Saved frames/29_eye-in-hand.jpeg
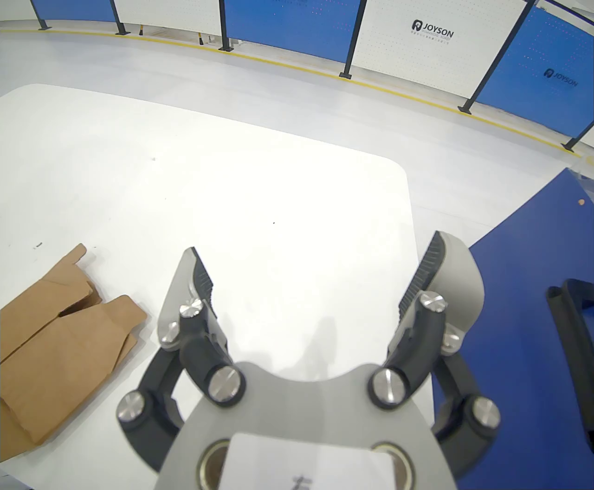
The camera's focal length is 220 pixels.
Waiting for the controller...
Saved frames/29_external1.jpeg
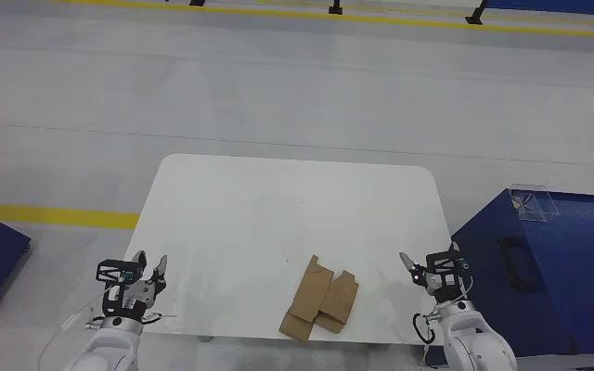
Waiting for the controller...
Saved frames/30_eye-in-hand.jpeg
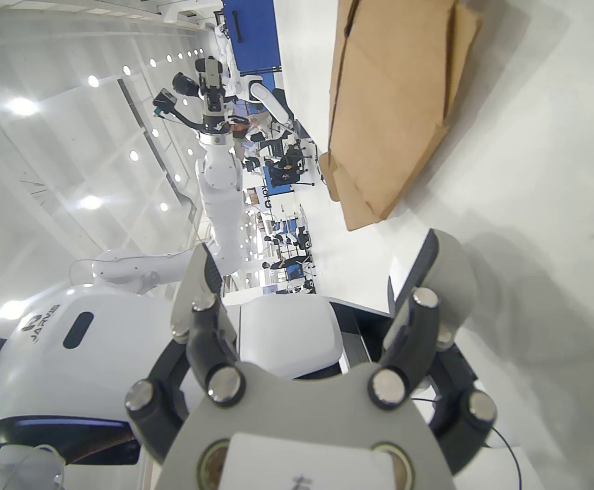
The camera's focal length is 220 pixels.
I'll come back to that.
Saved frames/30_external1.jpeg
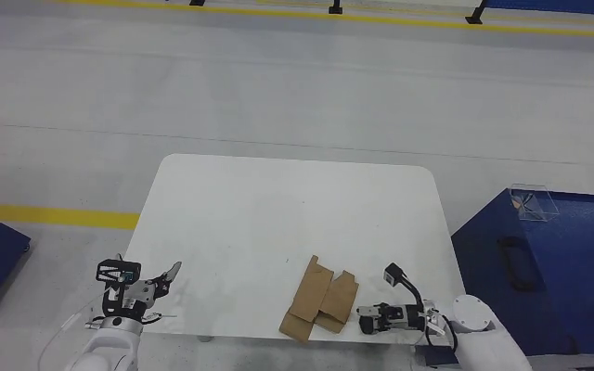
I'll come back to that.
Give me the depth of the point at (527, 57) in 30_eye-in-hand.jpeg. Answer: 0.07m.
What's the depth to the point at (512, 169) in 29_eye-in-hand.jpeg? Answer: 2.05m.
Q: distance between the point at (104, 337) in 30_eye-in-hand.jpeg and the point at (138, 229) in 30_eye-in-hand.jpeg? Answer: 5.75m.
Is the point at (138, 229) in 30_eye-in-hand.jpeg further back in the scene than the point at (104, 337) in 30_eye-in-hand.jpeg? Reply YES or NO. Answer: YES.
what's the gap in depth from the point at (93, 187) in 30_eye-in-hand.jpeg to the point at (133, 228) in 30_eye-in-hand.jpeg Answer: 1.01m.
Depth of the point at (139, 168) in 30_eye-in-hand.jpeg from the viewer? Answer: 4.96m.
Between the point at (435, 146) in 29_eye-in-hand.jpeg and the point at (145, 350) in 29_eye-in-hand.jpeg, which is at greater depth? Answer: The point at (435, 146) in 29_eye-in-hand.jpeg.
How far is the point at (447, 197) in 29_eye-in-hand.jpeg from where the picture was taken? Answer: 1.63m.
